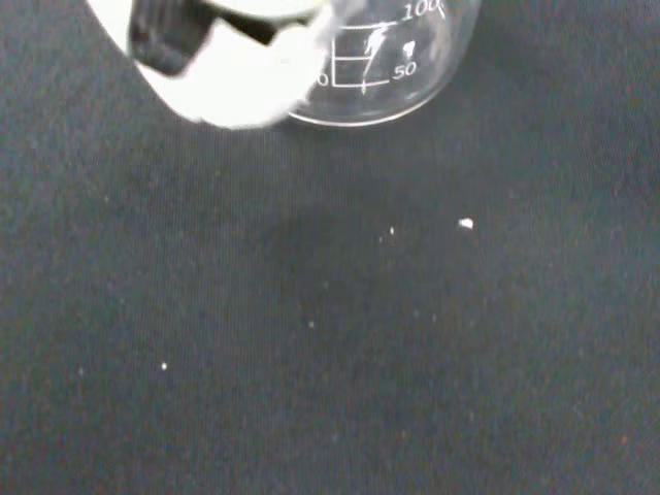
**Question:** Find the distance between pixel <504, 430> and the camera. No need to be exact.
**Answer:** 13cm, roughly.

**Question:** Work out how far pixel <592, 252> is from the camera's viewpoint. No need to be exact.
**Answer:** It's roughly 14cm from the lens.

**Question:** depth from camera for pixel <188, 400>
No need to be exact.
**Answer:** The camera is 13cm from pixel <188, 400>.

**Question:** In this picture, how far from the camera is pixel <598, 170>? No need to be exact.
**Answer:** Approximately 15cm.

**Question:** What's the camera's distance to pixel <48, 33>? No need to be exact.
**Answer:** Roughly 17cm.

